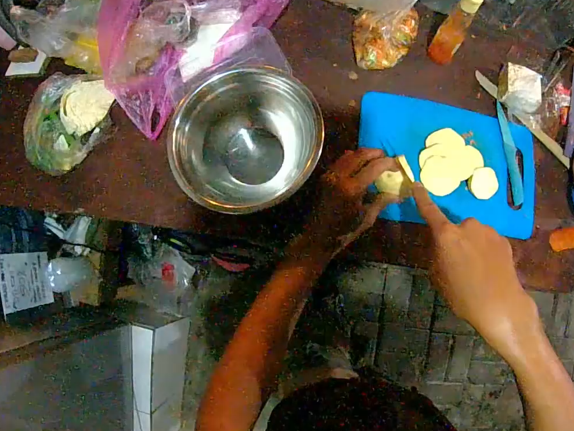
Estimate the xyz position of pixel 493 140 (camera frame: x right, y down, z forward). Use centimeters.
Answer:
(32.3, -13.1, 49.7)

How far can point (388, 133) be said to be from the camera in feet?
1.651

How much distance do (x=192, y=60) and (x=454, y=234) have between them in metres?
0.461

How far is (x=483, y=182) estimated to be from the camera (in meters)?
0.464

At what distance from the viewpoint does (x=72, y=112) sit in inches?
19.44

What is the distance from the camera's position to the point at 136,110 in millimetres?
479

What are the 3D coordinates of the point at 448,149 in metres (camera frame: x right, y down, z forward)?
(0.222, -0.099, 0.460)

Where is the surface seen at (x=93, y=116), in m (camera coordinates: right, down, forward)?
(-0.320, -0.172, 0.511)

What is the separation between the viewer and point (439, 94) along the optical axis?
1.687 ft

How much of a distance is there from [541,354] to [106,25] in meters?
0.678

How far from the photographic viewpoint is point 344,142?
513 millimetres

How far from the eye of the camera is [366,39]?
1.635ft

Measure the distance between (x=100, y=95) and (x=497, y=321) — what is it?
0.634 metres

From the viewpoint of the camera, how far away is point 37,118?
1.590 feet

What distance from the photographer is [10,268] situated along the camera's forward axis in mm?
737
